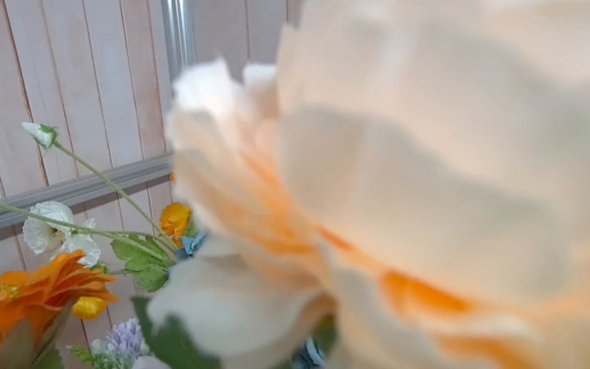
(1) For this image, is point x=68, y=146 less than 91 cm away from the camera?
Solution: yes
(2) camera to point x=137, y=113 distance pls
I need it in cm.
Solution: It's about 69.6 cm away.
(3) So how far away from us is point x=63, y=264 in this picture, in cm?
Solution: Approximately 11.3 cm.
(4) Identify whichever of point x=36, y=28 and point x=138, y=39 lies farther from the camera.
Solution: Point x=138, y=39 is the farther one.
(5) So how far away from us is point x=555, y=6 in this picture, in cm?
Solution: Around 5.5 cm.
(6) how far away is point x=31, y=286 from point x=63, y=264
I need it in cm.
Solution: approx 1.4 cm
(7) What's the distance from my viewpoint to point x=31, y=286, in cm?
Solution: Roughly 9.9 cm.
